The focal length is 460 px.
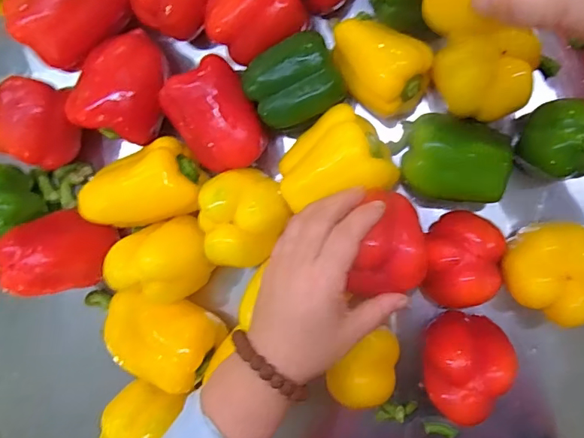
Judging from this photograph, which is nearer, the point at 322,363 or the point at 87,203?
the point at 322,363

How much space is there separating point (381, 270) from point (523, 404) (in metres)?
0.234

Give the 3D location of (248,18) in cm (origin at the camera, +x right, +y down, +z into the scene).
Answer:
(-3.3, -17.0, 40.0)

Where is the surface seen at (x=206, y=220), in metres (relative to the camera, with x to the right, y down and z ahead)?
(-0.070, 0.000, 0.426)

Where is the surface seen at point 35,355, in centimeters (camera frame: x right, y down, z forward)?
(-27.3, 14.9, 57.5)

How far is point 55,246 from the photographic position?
0.454 meters

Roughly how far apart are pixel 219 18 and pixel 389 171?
195mm

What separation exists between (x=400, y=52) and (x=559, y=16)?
170 millimetres

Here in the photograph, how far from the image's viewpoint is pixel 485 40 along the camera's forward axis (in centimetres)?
35.0

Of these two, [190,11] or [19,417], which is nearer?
[190,11]

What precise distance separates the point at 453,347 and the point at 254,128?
0.847 ft

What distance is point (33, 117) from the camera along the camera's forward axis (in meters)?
0.455

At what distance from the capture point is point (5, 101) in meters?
0.461

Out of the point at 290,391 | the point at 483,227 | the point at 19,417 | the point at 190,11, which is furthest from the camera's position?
the point at 19,417

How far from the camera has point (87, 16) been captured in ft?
1.448

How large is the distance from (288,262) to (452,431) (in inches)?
10.10

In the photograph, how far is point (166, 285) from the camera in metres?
0.428

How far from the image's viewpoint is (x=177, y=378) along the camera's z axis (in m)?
0.443

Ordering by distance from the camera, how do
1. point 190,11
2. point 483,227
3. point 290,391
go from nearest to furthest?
point 290,391, point 483,227, point 190,11

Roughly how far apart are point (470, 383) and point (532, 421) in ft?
0.455

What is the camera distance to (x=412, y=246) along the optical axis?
348mm

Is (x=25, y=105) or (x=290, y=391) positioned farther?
(x=25, y=105)

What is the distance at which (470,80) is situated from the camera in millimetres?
366
